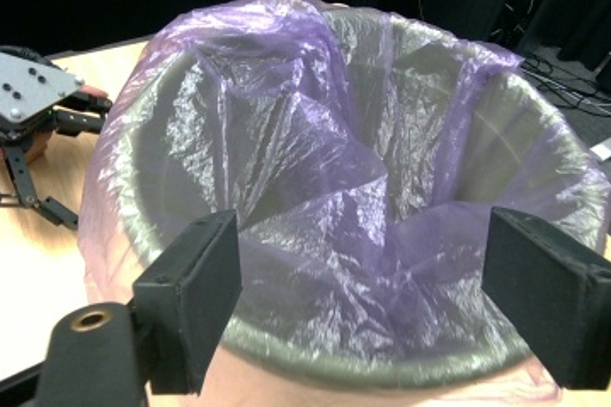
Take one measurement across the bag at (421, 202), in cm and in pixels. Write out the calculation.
True span ~ 21.9 cm
Edge pixels: (84, 202), (608, 202)
Span in pixels = 608 - 84 = 524 px
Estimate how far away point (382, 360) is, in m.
0.119
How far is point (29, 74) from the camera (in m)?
0.268
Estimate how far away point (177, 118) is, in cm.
17.3
